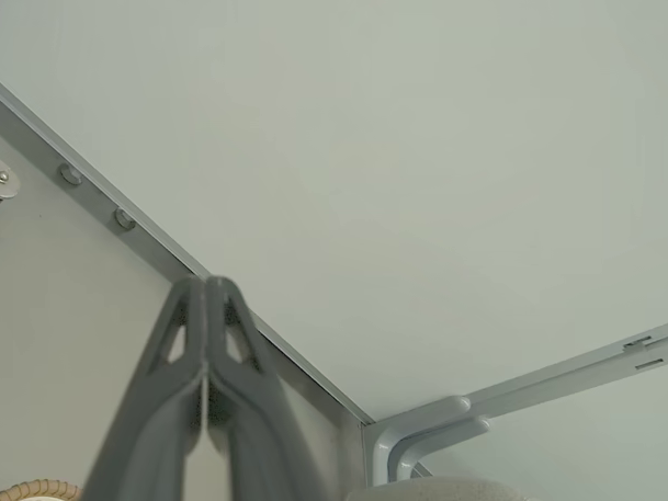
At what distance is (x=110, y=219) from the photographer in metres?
0.736

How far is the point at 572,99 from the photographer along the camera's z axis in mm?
612

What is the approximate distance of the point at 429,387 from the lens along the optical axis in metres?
0.901

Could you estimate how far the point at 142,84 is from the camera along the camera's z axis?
0.573 metres

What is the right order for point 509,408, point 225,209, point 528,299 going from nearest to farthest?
point 225,209 → point 528,299 → point 509,408

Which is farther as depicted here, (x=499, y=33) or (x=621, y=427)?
(x=621, y=427)

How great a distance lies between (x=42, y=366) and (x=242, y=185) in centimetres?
32.0

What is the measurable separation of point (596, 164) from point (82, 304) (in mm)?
605

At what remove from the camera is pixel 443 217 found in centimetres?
70.0

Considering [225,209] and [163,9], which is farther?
[225,209]

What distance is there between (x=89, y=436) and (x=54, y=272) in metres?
0.205

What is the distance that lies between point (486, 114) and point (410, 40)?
11.8 centimetres

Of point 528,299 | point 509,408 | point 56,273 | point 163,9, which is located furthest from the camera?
point 509,408

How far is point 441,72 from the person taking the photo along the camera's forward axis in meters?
0.588

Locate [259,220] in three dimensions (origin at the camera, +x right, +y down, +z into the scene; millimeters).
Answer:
(-94, -39, 694)

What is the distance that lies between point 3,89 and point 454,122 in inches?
20.20

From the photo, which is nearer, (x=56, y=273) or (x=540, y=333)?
(x=56, y=273)

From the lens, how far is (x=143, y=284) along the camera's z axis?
732 millimetres

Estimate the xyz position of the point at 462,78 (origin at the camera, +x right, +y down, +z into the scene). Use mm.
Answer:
(125, -174, 592)

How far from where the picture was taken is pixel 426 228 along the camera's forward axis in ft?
2.329

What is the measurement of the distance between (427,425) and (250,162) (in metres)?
0.549

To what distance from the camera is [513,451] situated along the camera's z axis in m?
1.006

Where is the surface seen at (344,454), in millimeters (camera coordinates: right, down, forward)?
(20, 365, 981)
